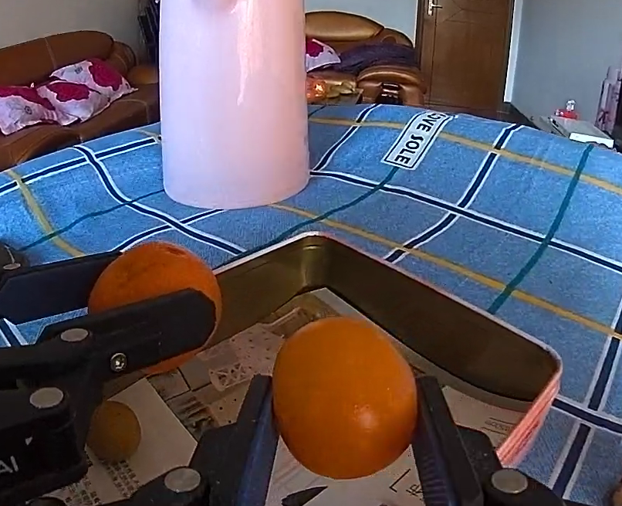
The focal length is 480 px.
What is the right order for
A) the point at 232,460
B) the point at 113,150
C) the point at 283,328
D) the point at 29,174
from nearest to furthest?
the point at 232,460 < the point at 283,328 < the point at 29,174 < the point at 113,150

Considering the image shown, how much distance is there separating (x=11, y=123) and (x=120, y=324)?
2.230m

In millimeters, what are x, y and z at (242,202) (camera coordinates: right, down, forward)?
(-56, -42, 388)

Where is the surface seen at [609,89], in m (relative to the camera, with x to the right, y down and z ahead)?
(1.439, -0.813, 1.886)

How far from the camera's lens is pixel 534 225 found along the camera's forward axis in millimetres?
341

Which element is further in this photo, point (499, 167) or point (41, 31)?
point (41, 31)

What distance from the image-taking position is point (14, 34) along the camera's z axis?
254.8 centimetres

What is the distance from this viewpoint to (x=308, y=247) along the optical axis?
9.95 inches

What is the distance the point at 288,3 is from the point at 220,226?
184mm

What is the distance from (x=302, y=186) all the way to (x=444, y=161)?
0.426 feet

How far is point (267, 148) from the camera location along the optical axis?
380 millimetres

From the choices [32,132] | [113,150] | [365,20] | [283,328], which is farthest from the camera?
[365,20]

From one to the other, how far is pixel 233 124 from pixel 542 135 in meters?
0.276

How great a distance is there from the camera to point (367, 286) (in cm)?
24.2

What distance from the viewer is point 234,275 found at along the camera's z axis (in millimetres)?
227

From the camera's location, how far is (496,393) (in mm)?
196

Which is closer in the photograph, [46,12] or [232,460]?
[232,460]

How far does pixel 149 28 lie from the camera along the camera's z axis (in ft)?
11.803

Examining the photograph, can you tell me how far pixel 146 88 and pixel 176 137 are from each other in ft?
9.307

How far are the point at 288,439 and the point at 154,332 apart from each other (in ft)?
0.154

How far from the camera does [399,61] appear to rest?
330.9 cm

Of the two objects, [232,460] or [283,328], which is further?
[283,328]

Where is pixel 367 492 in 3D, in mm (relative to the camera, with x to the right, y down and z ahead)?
(21, 91, 163)
